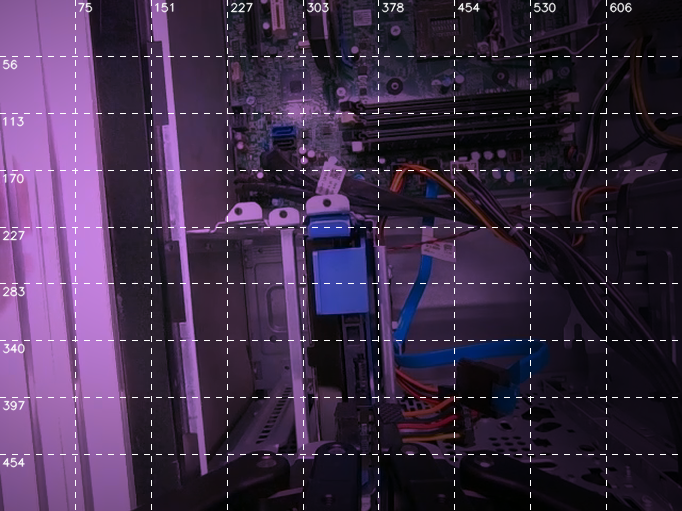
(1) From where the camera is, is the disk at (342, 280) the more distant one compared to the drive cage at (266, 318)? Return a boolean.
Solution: False
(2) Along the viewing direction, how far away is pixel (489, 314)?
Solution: ~32.5 centimeters
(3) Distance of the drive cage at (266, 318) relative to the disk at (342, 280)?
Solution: ~17.5 centimeters
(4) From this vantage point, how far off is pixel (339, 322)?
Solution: ~17.7 centimeters
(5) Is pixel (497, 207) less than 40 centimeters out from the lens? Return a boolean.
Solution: True
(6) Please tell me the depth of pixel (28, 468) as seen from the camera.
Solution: ~35.6 centimeters
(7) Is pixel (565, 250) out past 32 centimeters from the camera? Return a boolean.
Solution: False
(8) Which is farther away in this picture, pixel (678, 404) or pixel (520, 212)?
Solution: Pixel (520, 212)
